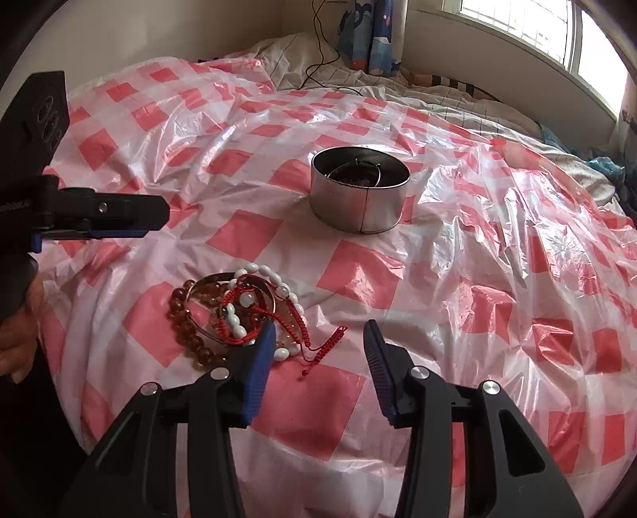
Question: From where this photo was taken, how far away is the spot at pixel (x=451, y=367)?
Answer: 0.133 m

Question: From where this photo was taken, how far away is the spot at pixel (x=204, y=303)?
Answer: 0.165 m

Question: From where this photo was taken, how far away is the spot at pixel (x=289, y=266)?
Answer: 0.193 m

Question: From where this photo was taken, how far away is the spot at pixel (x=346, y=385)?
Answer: 0.128 m

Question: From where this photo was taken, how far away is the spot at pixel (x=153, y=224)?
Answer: 0.105 m

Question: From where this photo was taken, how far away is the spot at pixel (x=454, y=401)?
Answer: 0.064 m

